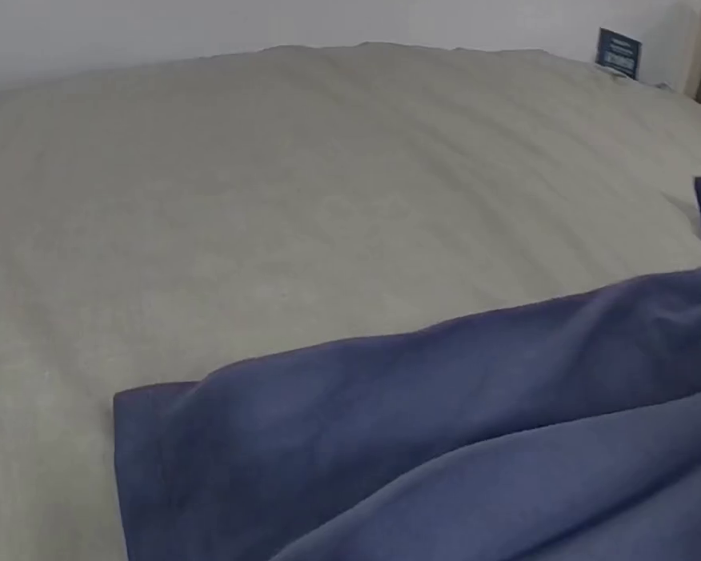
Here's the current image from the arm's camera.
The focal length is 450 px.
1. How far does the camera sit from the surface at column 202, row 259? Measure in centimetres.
~24.6 centimetres
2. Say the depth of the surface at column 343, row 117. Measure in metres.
~0.439 metres
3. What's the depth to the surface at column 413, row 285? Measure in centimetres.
~24.7 centimetres
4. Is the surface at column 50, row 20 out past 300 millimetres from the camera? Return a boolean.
True
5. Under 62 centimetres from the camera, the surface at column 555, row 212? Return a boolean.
True
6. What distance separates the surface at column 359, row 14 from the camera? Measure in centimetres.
~84.4 centimetres
